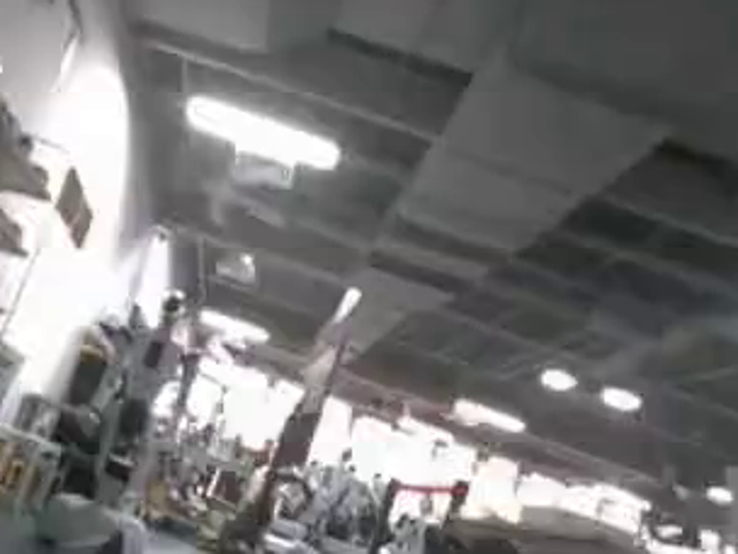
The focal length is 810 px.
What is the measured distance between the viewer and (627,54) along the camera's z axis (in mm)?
4609

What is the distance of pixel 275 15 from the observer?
6.168 metres

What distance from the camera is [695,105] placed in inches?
189.40

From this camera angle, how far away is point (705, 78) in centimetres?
452.5

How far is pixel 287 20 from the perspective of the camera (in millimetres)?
6257

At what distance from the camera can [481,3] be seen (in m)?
5.590

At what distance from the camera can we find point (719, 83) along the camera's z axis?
451.2 cm
